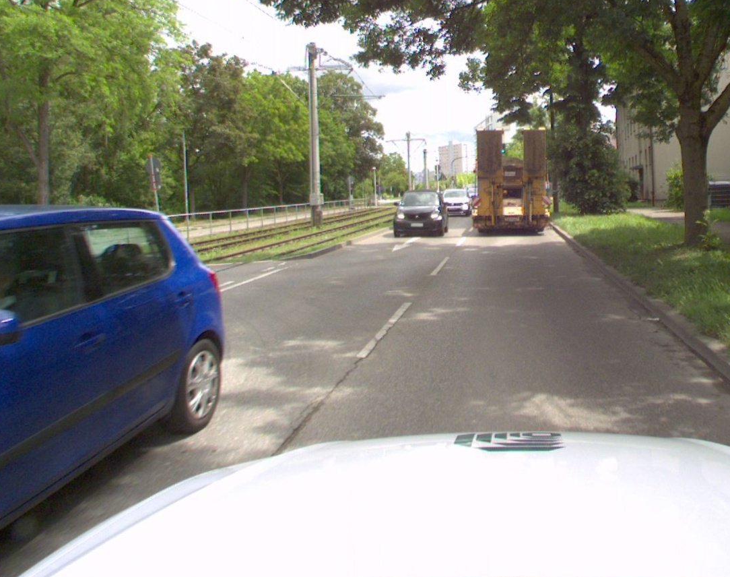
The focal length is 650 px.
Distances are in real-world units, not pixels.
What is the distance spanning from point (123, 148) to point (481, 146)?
29.2 metres

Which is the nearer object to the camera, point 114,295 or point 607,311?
point 114,295

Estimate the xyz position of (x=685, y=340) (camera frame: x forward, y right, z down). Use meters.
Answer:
(6.02, 3.12, 0.53)

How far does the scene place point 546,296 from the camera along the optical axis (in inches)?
356

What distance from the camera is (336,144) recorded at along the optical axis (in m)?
75.0

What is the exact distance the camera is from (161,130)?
42889mm

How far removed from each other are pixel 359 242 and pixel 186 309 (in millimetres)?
15392

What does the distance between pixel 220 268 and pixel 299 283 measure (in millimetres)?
6576

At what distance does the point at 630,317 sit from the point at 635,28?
5562 millimetres

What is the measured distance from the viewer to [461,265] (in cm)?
1331

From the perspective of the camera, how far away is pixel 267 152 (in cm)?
5412

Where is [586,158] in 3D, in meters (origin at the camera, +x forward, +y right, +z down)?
(27.27, 9.81, -5.60)

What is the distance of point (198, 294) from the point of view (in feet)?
15.1

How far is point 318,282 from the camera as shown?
11.5 meters

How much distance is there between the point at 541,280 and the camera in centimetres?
1068

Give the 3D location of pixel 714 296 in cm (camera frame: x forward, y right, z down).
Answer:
(687, 394, 14)

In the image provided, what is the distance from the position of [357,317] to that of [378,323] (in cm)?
64

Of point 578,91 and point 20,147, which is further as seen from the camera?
point 20,147

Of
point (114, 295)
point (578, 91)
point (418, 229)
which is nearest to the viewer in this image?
point (114, 295)

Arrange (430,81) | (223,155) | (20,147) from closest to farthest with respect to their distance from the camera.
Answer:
(430,81)
(20,147)
(223,155)

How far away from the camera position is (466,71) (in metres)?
17.1

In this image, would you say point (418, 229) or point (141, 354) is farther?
point (418, 229)

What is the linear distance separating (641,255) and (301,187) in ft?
197
